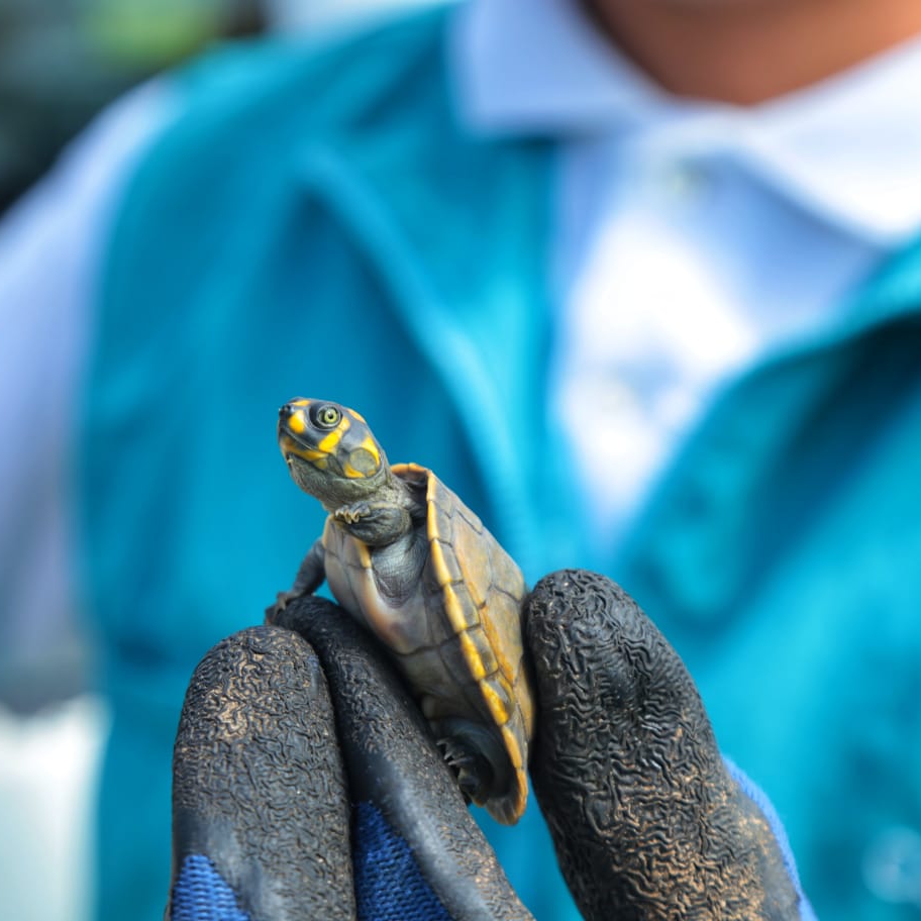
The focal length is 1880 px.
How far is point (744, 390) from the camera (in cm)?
30.5
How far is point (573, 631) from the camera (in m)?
0.212
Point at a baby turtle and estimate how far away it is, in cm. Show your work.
Position in the image: (421, 594)
Opposite edges: (309, 399), (524, 805)
Span in the image = sqrt((524 - 309)^2 + (805 - 399)^2) = 459 px
True span ≈ 5.3 cm
Distance = focal length * true span / span in the image = 1880 * 5.3 / 459 = 21.7 cm
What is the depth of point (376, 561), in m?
0.217
